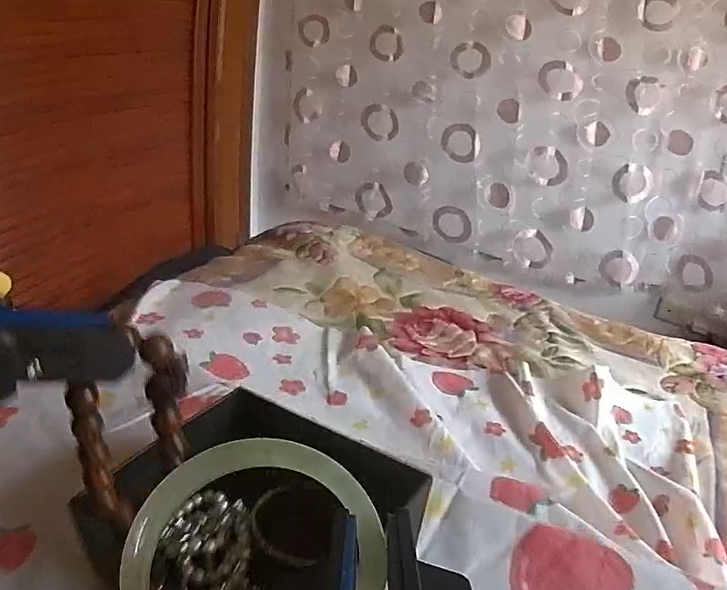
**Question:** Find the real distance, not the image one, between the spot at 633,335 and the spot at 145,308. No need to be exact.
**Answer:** approximately 104 centimeters

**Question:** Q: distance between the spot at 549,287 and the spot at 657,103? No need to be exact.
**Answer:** approximately 82 centimeters

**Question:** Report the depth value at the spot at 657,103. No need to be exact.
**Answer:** approximately 157 centimeters

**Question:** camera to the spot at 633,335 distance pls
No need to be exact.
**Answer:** approximately 114 centimeters

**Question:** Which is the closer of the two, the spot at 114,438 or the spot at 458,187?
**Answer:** the spot at 114,438

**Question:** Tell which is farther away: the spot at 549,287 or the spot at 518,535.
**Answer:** the spot at 549,287

